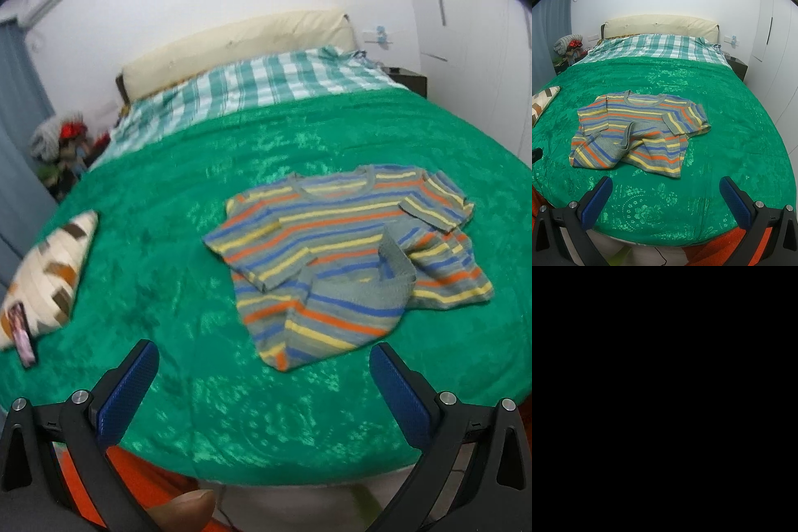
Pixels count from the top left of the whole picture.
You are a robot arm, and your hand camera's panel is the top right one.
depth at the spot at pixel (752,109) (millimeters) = 493
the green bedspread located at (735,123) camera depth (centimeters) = 43.1
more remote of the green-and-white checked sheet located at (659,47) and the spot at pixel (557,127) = green-and-white checked sheet located at (659,47)
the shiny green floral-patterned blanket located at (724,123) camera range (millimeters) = 430
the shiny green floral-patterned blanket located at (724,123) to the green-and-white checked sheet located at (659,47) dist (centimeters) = 126.0
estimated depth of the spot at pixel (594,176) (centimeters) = 27.4
